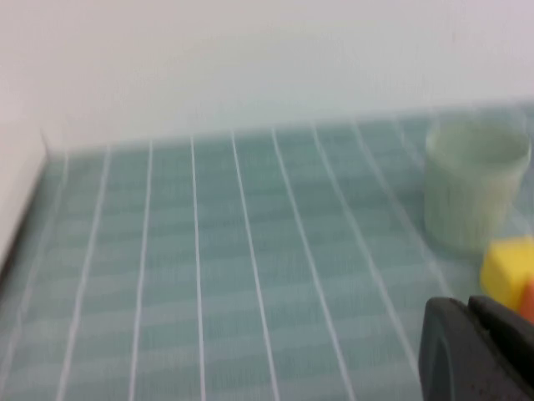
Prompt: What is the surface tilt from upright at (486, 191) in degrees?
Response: 5°.

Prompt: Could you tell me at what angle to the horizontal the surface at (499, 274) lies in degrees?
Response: 90°.

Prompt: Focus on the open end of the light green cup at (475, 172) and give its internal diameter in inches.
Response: 2.9 in.

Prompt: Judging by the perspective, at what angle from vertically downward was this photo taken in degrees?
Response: 54°.

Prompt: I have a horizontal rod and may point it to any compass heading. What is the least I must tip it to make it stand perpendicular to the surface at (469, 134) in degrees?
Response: 16°.

